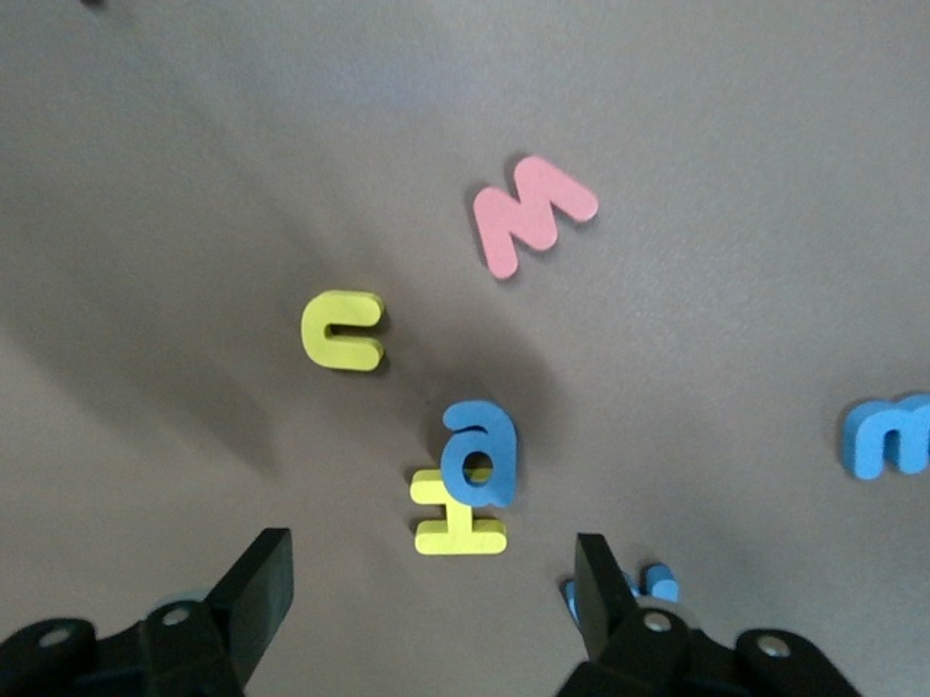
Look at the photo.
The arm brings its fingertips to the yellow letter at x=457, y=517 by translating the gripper 0.6 cm to the right, 0.5 cm up and 2.6 cm forward.
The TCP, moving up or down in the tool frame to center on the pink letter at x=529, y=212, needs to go 10.2 cm up.
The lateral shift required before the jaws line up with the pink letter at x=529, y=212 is 2.7 cm to the right.
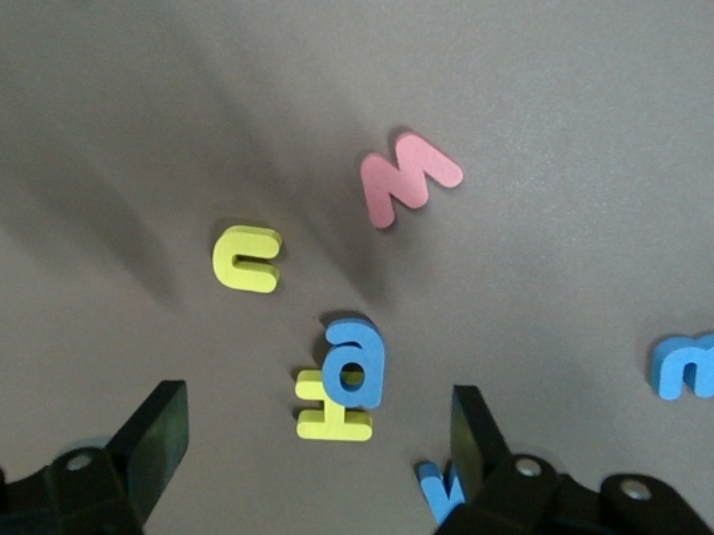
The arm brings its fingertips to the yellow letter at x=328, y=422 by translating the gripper 0.0 cm to the right, 2.6 cm down and 4.7 cm forward.
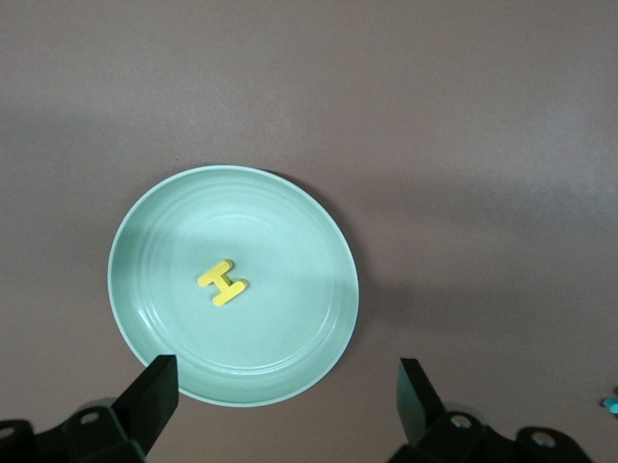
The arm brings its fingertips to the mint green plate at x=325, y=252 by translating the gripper 2.1 cm to the right, 3.7 cm up and 13.5 cm forward.
